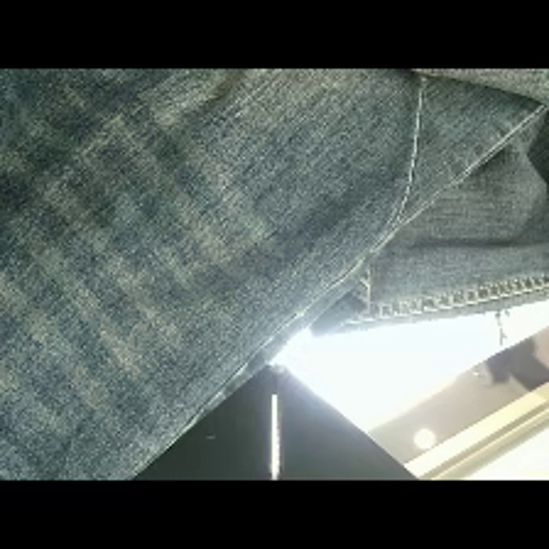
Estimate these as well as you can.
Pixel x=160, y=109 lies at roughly 27.6cm from the camera.
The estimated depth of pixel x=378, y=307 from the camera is 32.7cm.
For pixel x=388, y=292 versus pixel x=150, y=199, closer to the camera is pixel x=150, y=199.
